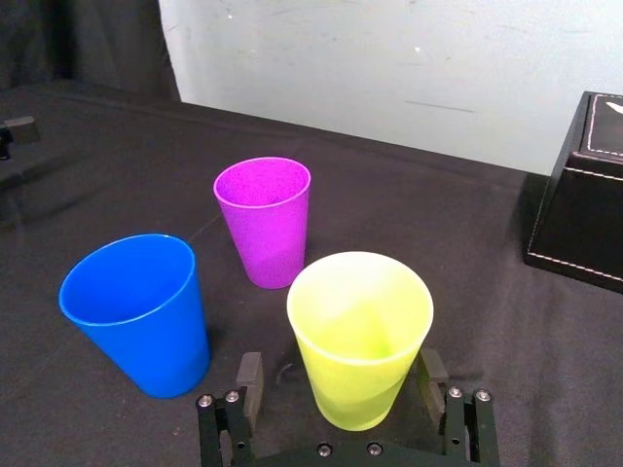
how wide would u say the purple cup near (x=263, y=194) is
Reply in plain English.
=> The purple cup near (x=263, y=194): about 2.1in.
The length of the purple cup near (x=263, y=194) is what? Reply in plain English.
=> I'd say 3.6in.
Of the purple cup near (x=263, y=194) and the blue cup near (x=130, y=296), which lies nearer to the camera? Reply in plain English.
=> Pretty sure it's the blue cup.
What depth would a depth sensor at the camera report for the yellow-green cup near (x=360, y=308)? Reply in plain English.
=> Roughly 8.2in from the viewpoint.
